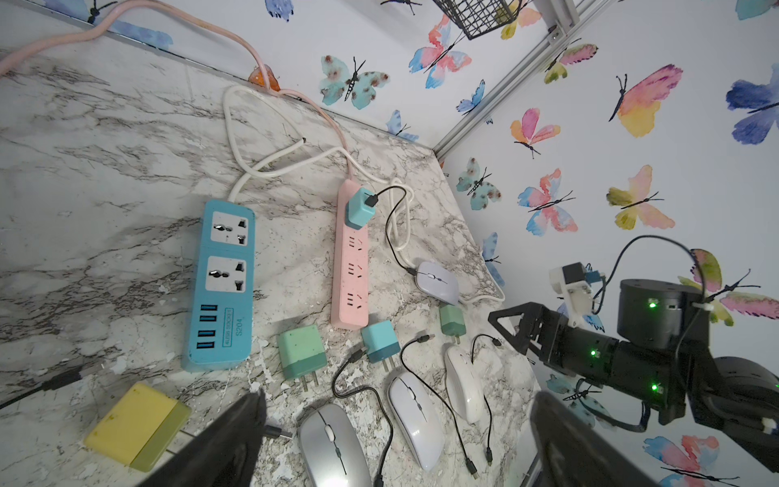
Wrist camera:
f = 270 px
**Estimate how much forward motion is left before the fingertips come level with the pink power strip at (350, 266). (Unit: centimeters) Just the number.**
26.8

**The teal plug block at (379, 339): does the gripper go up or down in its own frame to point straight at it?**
down

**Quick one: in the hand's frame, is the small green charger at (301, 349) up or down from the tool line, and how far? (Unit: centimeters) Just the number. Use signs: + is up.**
-13.4

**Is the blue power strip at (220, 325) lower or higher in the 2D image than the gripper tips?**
Higher.

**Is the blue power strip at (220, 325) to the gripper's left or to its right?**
left

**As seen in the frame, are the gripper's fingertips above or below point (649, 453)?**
Above.

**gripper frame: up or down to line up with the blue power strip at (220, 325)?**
down

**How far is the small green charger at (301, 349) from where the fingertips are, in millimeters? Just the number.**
226

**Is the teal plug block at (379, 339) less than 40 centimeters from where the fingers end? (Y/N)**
Y.

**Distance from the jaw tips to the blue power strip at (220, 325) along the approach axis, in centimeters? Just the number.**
13.1

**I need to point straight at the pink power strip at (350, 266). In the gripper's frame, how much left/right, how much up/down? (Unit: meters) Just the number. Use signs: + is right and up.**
[-0.060, -0.106]

